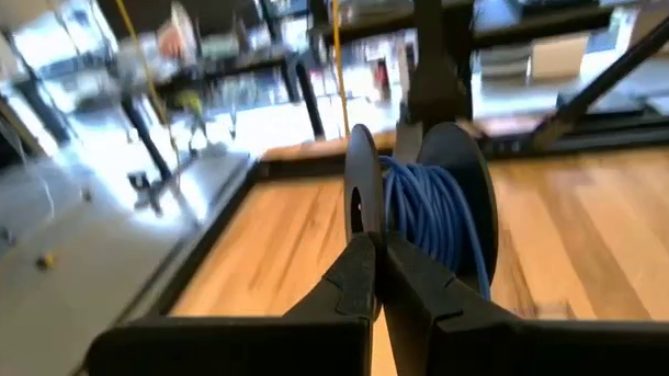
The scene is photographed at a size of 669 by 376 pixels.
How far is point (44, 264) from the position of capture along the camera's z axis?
2292mm

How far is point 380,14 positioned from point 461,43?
215mm

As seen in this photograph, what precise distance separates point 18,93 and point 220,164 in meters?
2.344

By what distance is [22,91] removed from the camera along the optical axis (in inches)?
137.74

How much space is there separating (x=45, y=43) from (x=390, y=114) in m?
3.275

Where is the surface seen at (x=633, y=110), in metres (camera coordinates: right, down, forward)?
(0.480, -0.125, 0.560)

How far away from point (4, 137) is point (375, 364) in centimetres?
462.4

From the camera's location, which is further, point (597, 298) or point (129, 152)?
point (129, 152)

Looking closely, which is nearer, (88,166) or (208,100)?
(208,100)

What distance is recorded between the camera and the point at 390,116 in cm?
295.8

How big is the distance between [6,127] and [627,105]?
15.527 feet

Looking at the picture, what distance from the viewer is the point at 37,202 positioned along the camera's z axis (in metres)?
3.218

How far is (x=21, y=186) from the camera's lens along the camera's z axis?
3566mm

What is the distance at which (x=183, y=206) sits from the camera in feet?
8.304

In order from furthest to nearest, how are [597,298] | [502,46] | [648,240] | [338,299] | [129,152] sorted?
[129,152]
[502,46]
[648,240]
[597,298]
[338,299]

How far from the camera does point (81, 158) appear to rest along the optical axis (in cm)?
382.2

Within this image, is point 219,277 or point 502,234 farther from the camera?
point 219,277

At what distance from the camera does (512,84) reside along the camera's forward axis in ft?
8.877

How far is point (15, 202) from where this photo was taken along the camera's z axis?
130.83 inches

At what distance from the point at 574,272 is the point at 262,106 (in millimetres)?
3533

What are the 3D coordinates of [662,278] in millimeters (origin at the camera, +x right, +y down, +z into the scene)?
(329, 91, 347)

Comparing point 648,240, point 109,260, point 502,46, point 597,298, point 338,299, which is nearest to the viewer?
point 338,299

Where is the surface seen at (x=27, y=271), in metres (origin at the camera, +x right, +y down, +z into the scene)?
(-1.980, 0.539, 2.273)
